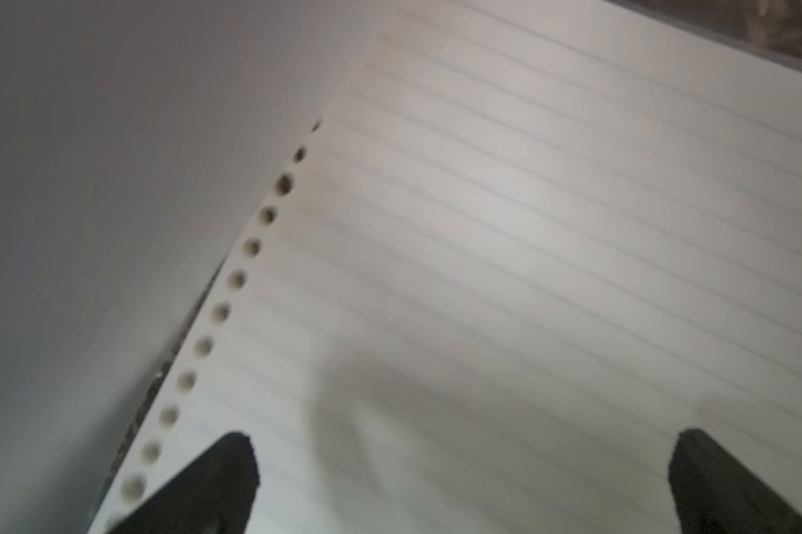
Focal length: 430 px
how far left right up down to get on the small notebook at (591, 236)
Use millimetres.
Answer: 35 mm right, then 27 mm up
Suppose you drive the end effector forward by 75 mm. Would you still come up short of the small notebook?
Answer: nope
